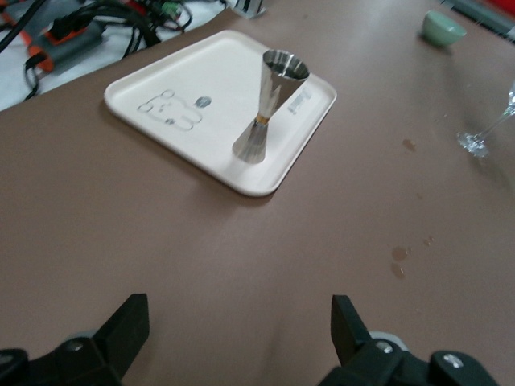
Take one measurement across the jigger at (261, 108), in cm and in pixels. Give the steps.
True size ≈ 12.4 cm
Edge pixels: (236, 156), (292, 53)
Size in the image = √((292 - 236)² + (156 - 53)²) = 117 px
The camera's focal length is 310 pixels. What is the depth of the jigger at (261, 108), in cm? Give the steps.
Depth = focal length · true size / size in the image = 310 · 12.4 / 117 = 32.9 cm
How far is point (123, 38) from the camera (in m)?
0.45
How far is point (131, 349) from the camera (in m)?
0.13
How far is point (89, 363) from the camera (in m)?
0.10
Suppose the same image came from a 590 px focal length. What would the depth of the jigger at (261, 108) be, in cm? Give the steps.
Depth = focal length · true size / size in the image = 590 · 12.4 / 117 = 62.5 cm
